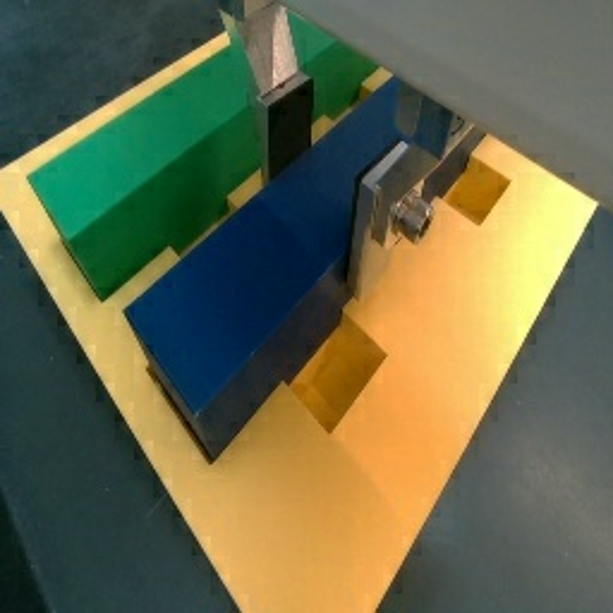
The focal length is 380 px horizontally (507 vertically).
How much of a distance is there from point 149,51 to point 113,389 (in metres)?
0.253

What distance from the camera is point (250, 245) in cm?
12.7

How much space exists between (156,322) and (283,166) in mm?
69

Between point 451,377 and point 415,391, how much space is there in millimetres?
14

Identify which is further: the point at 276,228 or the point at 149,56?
the point at 149,56

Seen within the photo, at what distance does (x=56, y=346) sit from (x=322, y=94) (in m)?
0.180

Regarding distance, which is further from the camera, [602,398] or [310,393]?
[602,398]

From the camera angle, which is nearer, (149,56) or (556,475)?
(556,475)

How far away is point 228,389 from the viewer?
0.107 metres

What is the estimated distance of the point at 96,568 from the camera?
0.516 ft

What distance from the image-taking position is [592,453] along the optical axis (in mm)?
177

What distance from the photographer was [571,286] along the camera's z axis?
0.221 meters

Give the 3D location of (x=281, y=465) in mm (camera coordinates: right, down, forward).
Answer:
(-6, 39, 123)

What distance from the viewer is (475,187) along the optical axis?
19.9 centimetres

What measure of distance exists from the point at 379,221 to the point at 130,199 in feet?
0.316

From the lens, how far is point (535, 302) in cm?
15.0

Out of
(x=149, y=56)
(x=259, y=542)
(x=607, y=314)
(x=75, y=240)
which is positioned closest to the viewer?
(x=259, y=542)

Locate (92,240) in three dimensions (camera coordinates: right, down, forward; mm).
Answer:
(-78, -19, 140)

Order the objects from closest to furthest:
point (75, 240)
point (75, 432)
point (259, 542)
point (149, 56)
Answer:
point (259, 542) → point (75, 240) → point (75, 432) → point (149, 56)

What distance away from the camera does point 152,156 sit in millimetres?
153

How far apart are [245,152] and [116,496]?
13.5 centimetres

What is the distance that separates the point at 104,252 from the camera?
0.146 metres

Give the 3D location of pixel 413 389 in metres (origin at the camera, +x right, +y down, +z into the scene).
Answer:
(0.041, 0.021, 0.134)
